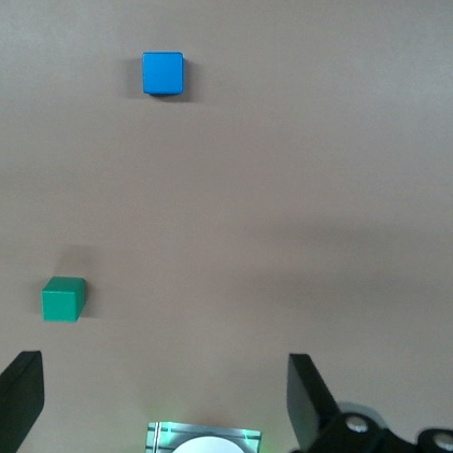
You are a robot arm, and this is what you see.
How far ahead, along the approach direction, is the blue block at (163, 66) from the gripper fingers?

about 379 millimeters

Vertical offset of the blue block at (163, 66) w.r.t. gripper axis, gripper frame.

up: 199 millimeters

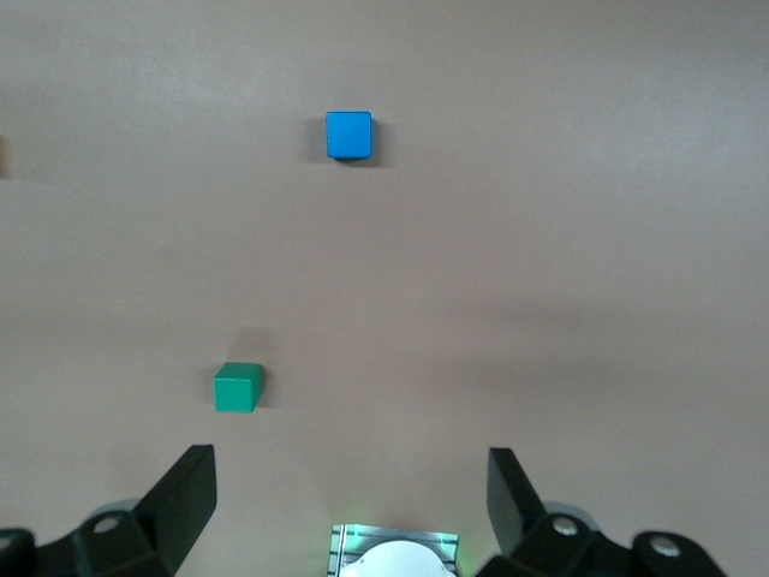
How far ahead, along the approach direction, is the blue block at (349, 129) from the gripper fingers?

about 380 millimeters

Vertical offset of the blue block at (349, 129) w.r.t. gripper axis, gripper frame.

up: 197 millimeters

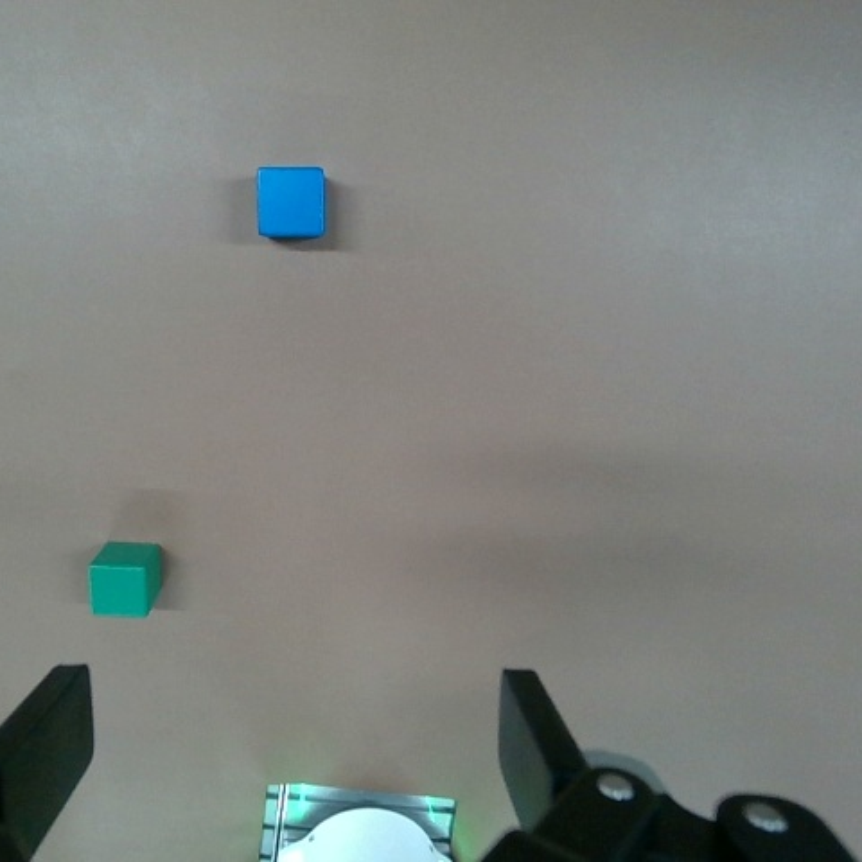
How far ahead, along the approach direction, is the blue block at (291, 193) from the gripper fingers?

about 380 millimeters

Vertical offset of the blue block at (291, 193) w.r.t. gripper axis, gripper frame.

up: 197 millimeters

